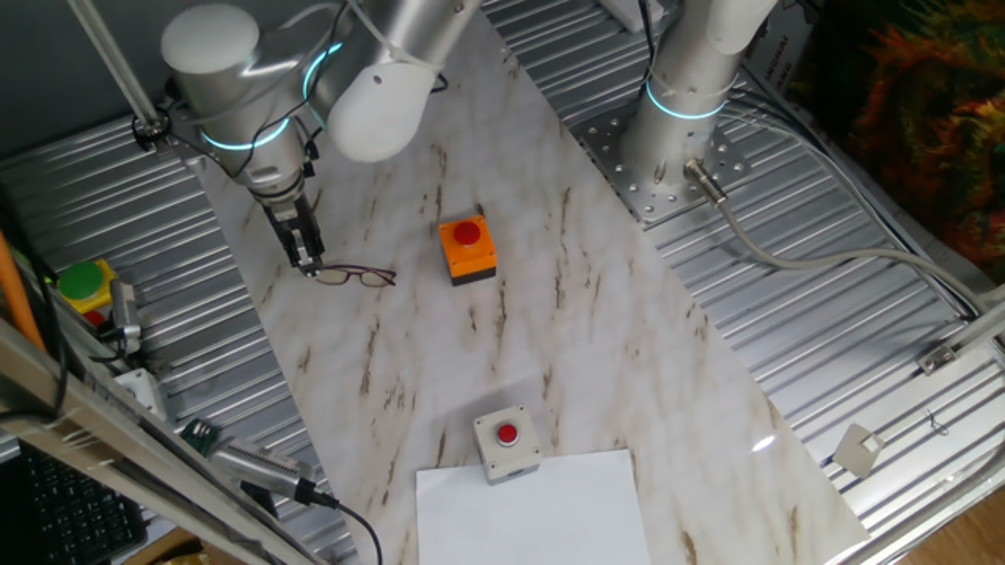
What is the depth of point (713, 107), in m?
1.080
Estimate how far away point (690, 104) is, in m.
1.061
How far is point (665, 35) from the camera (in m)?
1.019
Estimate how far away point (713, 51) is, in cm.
96.8
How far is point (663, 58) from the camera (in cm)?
103.1
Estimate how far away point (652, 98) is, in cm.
109.7
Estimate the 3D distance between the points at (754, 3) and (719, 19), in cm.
4.6
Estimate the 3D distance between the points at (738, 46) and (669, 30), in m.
0.096
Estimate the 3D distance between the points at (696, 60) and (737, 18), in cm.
9.1
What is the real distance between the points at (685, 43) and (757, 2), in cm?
10.7
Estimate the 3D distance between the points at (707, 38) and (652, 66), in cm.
13.1
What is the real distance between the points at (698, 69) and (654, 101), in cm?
10.5
